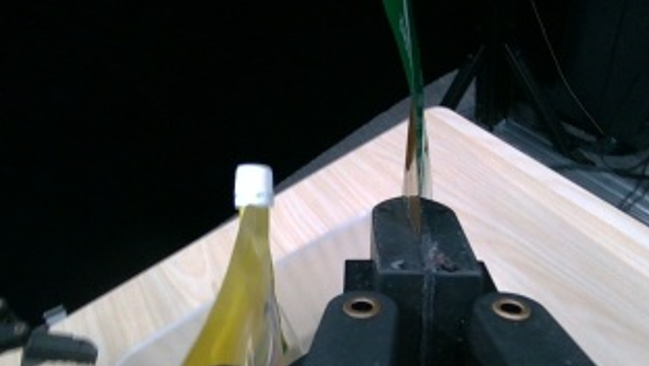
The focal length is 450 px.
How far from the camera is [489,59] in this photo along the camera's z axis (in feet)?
4.52

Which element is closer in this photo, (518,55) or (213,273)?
(213,273)

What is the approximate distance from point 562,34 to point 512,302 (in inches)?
55.38

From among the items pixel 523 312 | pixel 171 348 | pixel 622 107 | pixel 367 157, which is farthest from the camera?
pixel 622 107

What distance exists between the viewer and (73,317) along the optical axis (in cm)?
46.8

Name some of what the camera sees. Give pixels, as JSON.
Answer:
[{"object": "bag", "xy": [404, 21]}]

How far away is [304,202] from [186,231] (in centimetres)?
64.2

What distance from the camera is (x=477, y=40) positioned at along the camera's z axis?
4.507 ft

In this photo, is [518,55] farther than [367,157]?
Yes

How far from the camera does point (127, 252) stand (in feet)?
3.33

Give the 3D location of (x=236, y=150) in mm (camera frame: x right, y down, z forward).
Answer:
(-199, -73, 1061)

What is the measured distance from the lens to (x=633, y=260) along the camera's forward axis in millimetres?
363

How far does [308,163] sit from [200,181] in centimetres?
29.1

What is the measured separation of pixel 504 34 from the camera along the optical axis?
4.300 feet

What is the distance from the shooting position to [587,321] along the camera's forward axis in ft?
1.10

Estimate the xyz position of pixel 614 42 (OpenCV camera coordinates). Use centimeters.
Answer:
(76.7, -37.2, 114.1)

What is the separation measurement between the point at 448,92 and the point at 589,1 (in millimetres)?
471

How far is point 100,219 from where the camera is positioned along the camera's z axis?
94.9 cm
